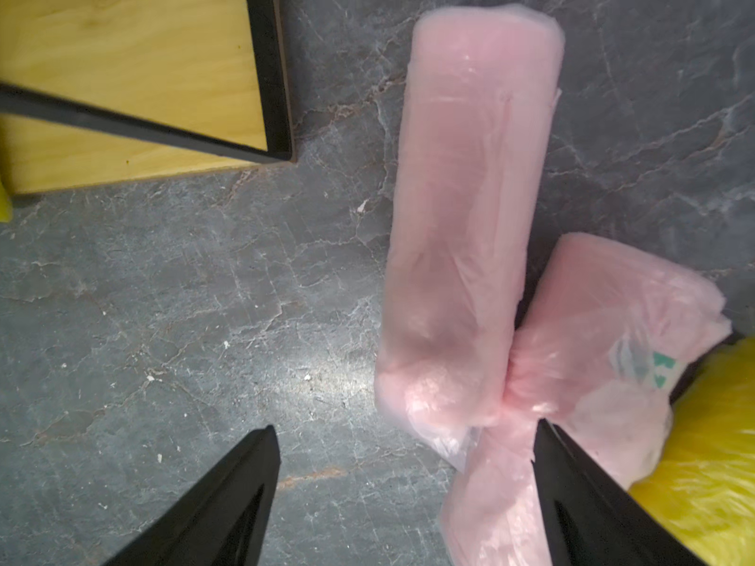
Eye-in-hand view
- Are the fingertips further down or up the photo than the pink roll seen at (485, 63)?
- Down
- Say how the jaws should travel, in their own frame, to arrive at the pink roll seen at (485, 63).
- Right by 1.0 inches, up by 3.9 inches and forward by 2.2 inches
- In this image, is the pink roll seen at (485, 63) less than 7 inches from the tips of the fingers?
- Yes
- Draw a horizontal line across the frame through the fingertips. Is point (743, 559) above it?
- No
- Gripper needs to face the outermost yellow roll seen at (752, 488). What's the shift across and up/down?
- Right by 4.4 inches and down by 0.6 inches
